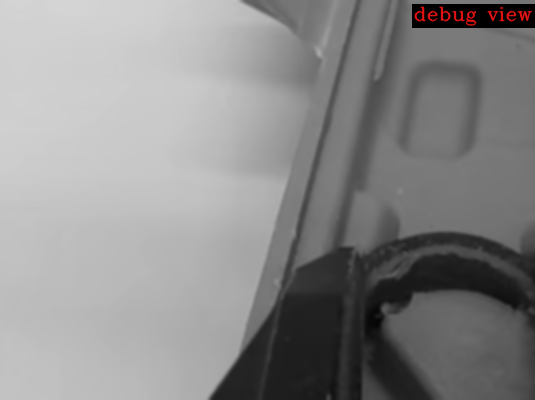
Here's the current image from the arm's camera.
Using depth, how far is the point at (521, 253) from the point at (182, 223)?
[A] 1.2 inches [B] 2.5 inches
[B]
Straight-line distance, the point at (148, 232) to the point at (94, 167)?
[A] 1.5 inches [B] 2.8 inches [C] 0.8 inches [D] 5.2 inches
[C]
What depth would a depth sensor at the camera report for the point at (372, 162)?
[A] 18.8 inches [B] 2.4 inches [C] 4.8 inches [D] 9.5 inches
[C]
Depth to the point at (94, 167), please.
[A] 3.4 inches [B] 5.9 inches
[B]
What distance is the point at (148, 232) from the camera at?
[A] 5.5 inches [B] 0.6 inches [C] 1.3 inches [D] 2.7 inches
[A]
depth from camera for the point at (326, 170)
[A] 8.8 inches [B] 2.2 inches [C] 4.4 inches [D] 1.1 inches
[C]
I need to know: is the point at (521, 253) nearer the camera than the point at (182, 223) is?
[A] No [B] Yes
[B]
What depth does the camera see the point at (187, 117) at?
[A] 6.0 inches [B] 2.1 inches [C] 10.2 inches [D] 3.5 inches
[A]
